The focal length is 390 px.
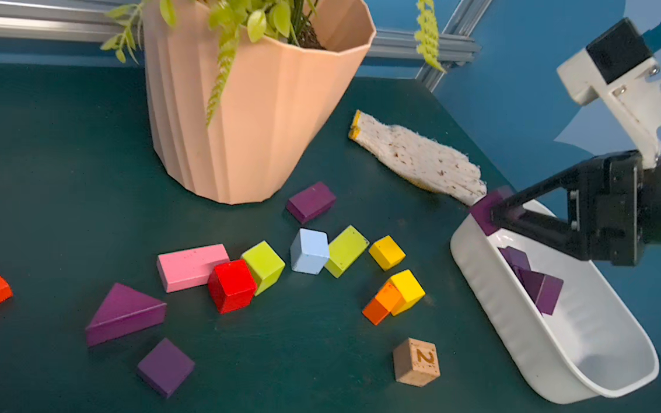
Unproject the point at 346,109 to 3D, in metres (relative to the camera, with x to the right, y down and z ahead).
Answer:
(0.021, -0.133, 0.616)

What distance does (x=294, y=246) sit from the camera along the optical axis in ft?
1.272

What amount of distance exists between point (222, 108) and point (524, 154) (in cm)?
58.2

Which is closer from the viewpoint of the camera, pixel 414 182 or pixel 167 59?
pixel 167 59

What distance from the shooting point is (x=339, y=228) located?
0.452 meters

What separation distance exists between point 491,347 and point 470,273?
0.273ft

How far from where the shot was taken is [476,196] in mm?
604

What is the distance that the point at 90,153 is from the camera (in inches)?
14.46

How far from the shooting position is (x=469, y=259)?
0.478 m

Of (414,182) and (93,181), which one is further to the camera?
(414,182)

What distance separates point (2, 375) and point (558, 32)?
2.604 ft

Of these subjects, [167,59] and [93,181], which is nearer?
[167,59]

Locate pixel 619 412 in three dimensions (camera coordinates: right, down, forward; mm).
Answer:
(339, 228, 467)

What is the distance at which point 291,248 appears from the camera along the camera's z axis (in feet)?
1.298

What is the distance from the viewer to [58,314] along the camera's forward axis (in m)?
0.270

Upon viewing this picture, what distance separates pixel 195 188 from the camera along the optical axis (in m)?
0.386

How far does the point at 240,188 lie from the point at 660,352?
2.153ft

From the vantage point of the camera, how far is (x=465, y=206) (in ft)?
1.937

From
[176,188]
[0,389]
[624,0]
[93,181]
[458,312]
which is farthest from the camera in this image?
[624,0]

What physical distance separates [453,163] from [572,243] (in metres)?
0.338

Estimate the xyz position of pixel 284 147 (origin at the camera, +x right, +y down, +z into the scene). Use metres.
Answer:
(-0.043, -0.048, 0.359)

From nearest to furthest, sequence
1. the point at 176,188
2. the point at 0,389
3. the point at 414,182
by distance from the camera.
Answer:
the point at 0,389
the point at 176,188
the point at 414,182

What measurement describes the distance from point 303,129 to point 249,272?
0.127 m
